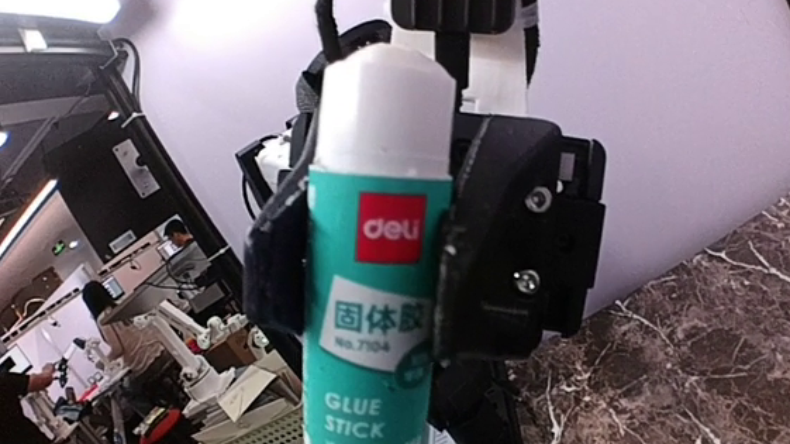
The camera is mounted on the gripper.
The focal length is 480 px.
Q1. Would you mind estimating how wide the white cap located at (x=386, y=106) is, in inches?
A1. Looks like 0.8 inches.

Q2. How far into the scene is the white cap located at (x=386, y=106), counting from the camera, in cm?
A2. Estimated at 6.7 centimetres.

